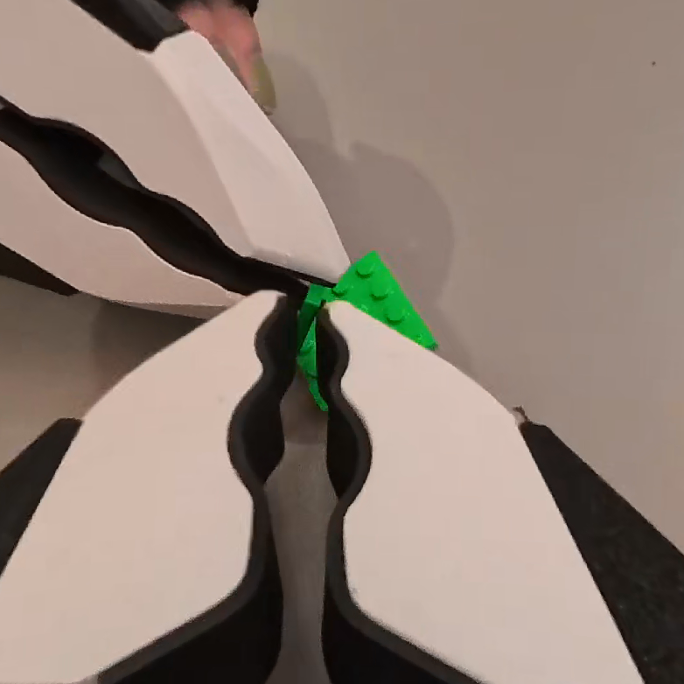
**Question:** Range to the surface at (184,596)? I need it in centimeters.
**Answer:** Around 7.0 cm.

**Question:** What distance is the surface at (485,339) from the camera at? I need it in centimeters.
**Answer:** Roughly 16.9 cm from the viewpoint.

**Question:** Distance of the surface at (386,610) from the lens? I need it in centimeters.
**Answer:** About 7.0 cm from the camera.

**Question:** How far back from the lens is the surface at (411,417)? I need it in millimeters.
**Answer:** Roughly 96 mm.

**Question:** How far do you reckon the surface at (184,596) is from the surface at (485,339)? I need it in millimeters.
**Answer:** Just about 113 mm.

